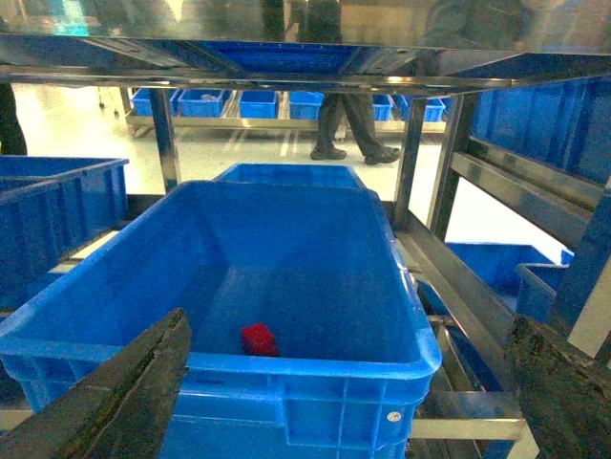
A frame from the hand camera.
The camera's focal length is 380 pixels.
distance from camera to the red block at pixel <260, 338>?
Around 48.7 centimeters.
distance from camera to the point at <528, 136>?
Around 76.5 centimeters.
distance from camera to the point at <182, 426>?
Around 28.5 centimeters.
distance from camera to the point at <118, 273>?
Around 42.3 centimeters.
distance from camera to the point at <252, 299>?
Around 62.9 centimeters.
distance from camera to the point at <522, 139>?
Around 78.3 centimeters.
